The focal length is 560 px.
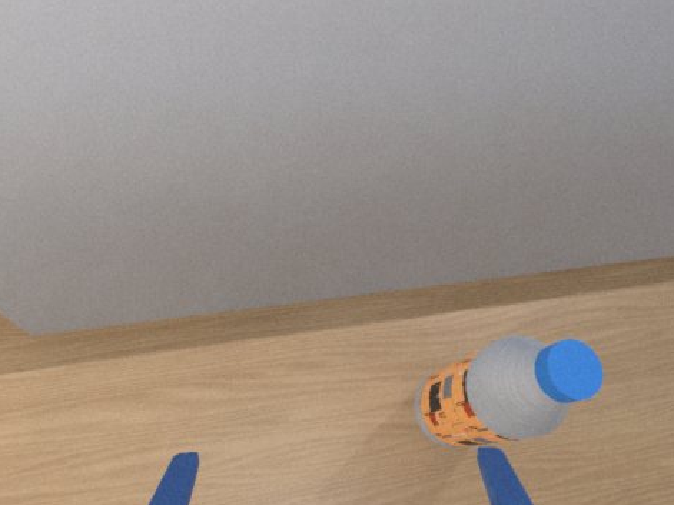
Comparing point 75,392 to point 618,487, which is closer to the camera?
point 75,392

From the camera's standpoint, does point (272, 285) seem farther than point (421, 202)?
Yes

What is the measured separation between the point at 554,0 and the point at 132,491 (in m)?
0.555

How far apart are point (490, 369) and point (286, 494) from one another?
177 mm

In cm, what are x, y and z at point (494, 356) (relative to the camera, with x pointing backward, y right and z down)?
(-32.3, 9.0, 6.0)

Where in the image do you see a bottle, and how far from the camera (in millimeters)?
(507,391), 307 millimeters

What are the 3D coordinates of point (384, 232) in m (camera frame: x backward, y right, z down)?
(-1.045, 0.088, -0.037)

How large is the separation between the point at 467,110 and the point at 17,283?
2.588ft

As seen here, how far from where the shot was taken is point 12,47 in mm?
478

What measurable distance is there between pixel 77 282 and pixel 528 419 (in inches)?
35.51

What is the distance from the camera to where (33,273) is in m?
0.937

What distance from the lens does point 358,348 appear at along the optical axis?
0.443m

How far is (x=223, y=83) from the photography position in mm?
570

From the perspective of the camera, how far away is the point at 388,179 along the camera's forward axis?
0.841m

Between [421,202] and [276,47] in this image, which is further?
[421,202]

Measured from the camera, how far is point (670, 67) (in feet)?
2.262

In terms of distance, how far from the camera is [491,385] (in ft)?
1.035

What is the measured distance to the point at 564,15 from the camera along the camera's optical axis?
0.563 meters
